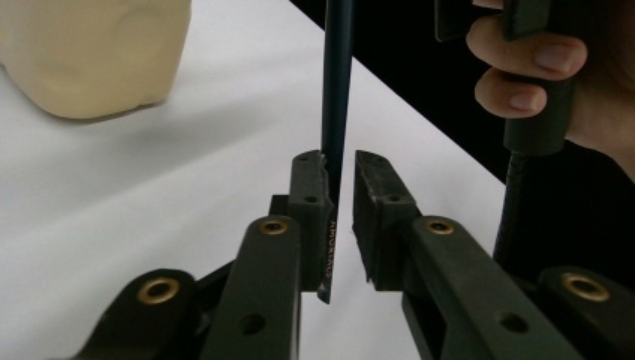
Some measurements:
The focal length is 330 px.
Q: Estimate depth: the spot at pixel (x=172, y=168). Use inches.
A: 8.1 inches
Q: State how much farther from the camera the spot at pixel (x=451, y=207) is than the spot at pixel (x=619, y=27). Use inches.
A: 8.3 inches
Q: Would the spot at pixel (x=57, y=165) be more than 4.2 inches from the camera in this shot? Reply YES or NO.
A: YES
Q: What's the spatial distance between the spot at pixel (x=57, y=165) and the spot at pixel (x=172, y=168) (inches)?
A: 2.3 inches
